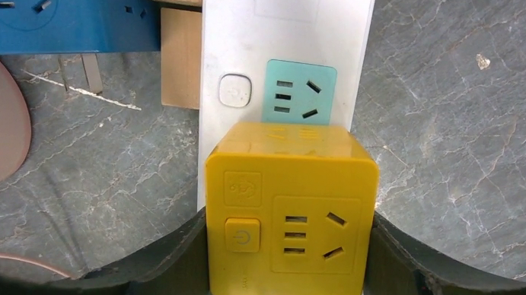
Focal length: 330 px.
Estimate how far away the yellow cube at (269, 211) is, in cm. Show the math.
Physical span ≈ 5.7 cm
Edge pixels: (207, 210), (372, 215)
Apparent span = √((372 - 207)² + (215 - 210)²) = 165 px
Distance from the camera = focal length · physical span / apparent span = 330 · 5.7 / 165 = 11.4 cm
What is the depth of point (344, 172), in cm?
10.8
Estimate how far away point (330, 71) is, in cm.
15.5
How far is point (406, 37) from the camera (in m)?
0.181
